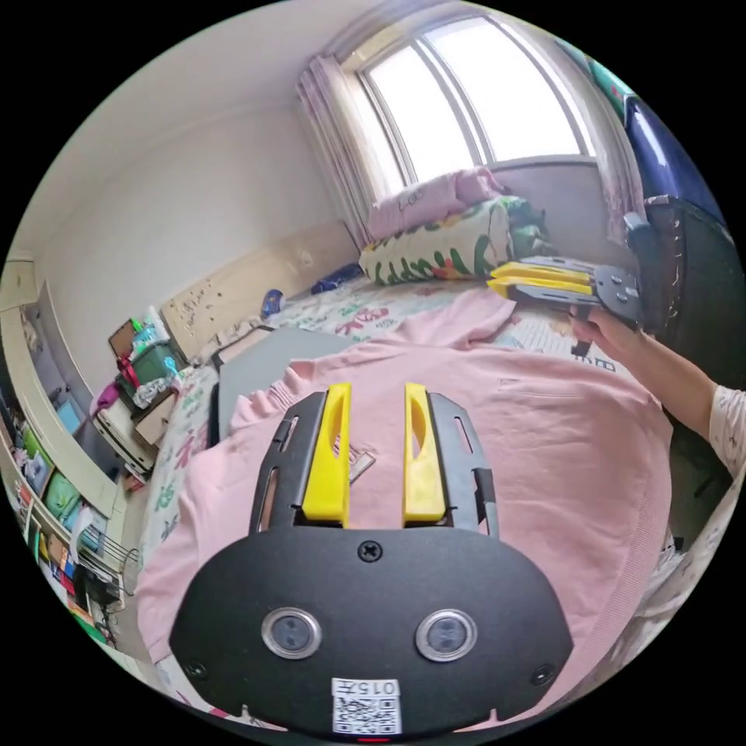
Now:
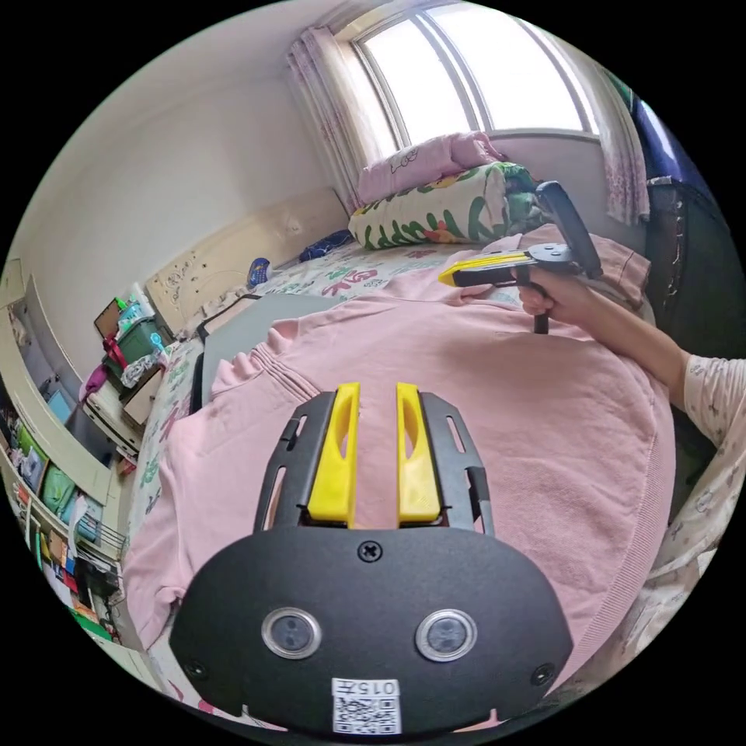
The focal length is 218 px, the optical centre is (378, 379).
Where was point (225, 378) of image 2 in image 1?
[244, 413]
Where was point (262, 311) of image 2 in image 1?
[276, 345]
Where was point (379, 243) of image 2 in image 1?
[389, 279]
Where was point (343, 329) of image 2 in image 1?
[357, 373]
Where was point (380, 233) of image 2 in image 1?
[389, 269]
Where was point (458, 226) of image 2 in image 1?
[464, 263]
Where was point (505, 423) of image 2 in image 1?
[508, 469]
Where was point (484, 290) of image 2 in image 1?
[491, 332]
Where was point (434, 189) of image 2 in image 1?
[440, 228]
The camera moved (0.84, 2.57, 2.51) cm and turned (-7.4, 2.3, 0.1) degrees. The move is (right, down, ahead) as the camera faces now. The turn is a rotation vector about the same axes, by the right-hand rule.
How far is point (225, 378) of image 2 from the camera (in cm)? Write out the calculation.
In image 1: (244, 413)
Lens distortion: too large to triangulate
Depth by eye ≈ 39.0 cm
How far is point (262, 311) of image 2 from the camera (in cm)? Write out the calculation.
In image 1: (276, 345)
Lens distortion: too large to triangulate
Depth by eye ≈ 76.4 cm
